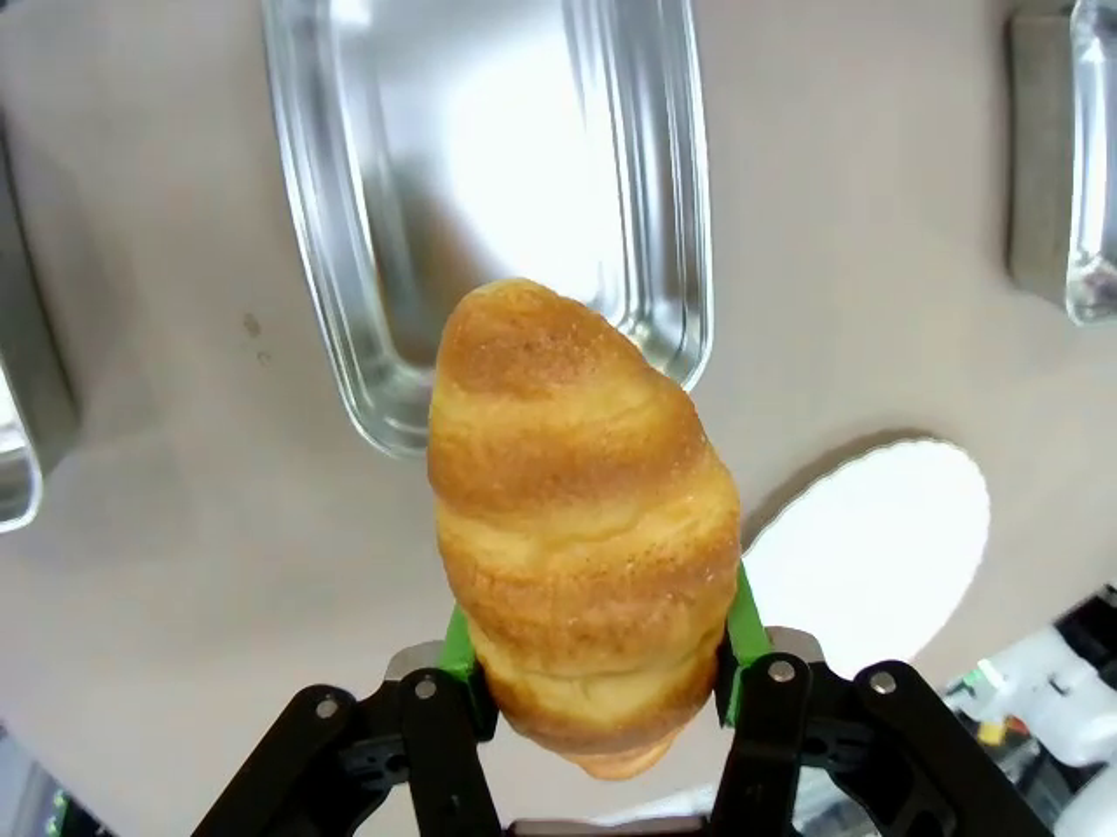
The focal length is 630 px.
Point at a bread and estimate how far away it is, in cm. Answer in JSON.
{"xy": [576, 523], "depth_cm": 9.7}
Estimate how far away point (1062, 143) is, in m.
0.222
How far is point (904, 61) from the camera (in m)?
0.235
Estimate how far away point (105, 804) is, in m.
0.342
